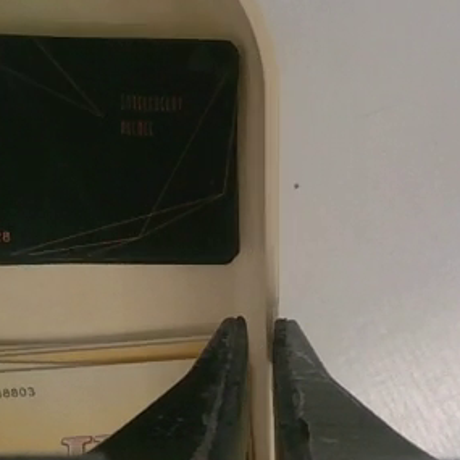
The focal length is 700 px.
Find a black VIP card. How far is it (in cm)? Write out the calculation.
Position in the image: (60, 139)
Edge pixels: (54, 37), (54, 262)
Size in the image = 262 - 37 = 225 px
True size ≈ 5.5 cm
Depth = focal length * true size / size in the image = 700 * 5.5 / 225 = 17.1 cm
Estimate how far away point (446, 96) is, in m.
0.178
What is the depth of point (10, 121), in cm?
16.5
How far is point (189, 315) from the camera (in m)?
0.189
